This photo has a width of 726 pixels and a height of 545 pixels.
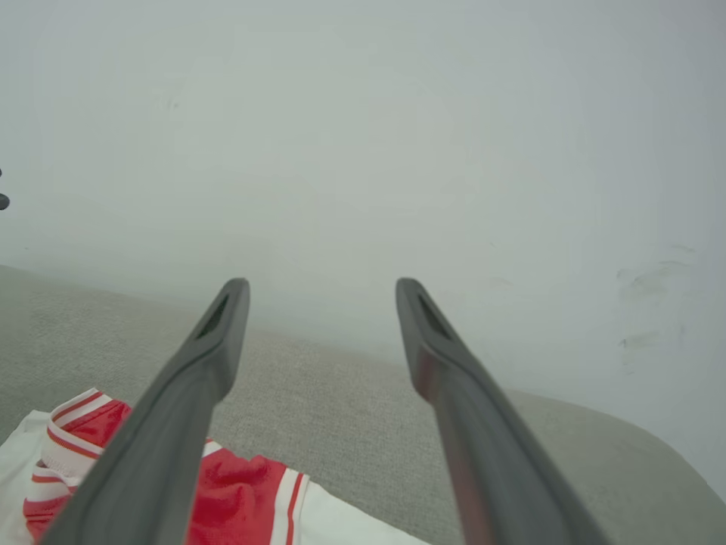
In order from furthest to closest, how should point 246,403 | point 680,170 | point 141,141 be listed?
point 141,141
point 680,170
point 246,403

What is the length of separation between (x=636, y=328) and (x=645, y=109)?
29.8cm

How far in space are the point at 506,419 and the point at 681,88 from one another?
586mm

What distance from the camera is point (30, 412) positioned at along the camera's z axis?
246mm

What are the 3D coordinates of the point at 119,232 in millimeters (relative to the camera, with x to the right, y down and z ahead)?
(-461, -77, 643)

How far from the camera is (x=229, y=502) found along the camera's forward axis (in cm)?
21.1

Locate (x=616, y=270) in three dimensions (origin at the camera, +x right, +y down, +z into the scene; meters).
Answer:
(0.349, -0.003, 0.546)

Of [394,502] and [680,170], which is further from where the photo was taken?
[680,170]

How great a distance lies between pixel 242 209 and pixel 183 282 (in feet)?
0.647

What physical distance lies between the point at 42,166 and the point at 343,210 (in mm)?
594

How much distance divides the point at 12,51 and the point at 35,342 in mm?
594

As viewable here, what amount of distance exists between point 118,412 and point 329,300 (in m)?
0.409

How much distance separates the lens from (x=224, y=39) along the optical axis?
50.9cm

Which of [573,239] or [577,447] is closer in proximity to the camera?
[577,447]

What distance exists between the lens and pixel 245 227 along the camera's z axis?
23.68 inches

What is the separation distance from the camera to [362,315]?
2.055 feet

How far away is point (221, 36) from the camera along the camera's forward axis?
1.667 ft

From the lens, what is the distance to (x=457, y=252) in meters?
0.569

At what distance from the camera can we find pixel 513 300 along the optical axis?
1.911 ft

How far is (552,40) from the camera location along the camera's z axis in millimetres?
465

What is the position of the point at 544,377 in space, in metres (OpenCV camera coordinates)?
(0.285, 0.166, 0.617)

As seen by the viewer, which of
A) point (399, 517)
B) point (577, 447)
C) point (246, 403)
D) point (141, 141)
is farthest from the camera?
point (141, 141)

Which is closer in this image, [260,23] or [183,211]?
[260,23]
